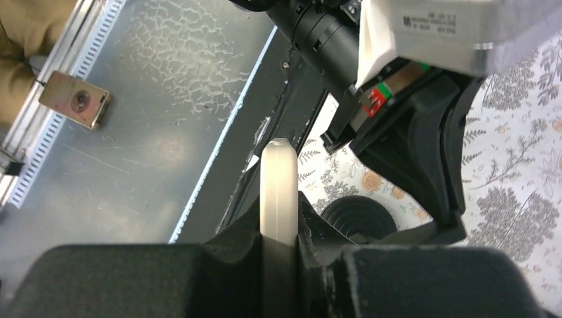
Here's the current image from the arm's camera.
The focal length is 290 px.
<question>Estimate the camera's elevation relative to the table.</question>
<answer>It's 433 millimetres up.</answer>
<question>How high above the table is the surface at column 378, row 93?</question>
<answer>It's 309 millimetres up.</answer>
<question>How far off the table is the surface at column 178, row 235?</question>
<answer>It's 0 millimetres up.</answer>
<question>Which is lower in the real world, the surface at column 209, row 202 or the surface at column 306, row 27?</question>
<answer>It's the surface at column 209, row 202.</answer>
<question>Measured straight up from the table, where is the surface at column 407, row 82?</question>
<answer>It's 307 millimetres up.</answer>
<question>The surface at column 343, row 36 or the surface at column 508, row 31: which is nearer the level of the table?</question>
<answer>It's the surface at column 343, row 36.</answer>
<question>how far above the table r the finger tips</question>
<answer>I'd estimate 287 millimetres.</answer>
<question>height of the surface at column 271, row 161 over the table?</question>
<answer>It's 347 millimetres up.</answer>
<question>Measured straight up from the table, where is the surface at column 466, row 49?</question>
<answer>It's 347 millimetres up.</answer>
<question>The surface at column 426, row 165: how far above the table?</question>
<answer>It's 255 millimetres up.</answer>
